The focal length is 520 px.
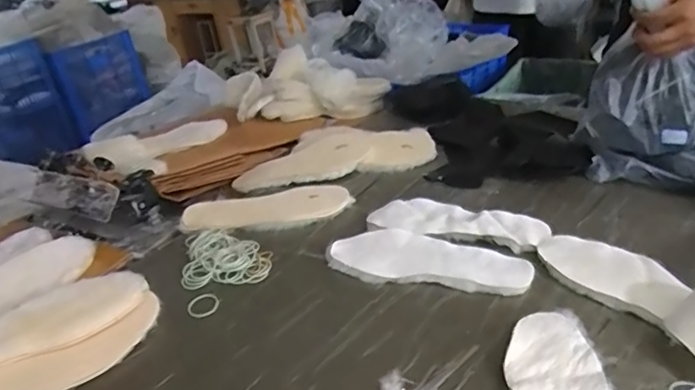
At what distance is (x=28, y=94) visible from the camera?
2.39m

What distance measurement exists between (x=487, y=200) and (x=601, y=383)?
40.1 cm

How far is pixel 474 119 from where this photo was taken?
1.12 meters

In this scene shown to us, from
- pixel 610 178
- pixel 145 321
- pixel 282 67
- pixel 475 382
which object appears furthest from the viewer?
pixel 282 67

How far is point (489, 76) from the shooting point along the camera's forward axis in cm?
162.3

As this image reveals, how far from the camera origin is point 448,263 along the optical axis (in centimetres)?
69.6

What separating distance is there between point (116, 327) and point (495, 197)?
60.0 centimetres

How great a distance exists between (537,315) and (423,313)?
0.439 ft

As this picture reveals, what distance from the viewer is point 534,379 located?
0.52m

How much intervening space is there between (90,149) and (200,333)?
23.39 inches

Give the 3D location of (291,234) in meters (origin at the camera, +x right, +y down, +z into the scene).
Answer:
(-0.090, 0.063, 0.822)

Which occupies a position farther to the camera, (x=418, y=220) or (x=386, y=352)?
(x=418, y=220)

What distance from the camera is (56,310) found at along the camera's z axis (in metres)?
0.63

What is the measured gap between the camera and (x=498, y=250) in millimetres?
729

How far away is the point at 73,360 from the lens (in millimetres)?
608

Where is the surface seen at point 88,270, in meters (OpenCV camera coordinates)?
(-0.392, 0.115, 0.781)

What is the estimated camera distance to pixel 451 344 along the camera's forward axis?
23.41 inches

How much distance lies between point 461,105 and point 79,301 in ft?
2.81

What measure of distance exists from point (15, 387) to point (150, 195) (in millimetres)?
363

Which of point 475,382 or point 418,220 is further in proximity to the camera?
point 418,220

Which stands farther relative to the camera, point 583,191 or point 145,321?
point 583,191

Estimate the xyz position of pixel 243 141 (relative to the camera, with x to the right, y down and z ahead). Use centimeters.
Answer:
(-23.5, -12.2, 117.0)

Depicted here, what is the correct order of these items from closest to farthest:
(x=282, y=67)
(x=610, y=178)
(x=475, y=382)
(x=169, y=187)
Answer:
(x=475, y=382) → (x=610, y=178) → (x=169, y=187) → (x=282, y=67)
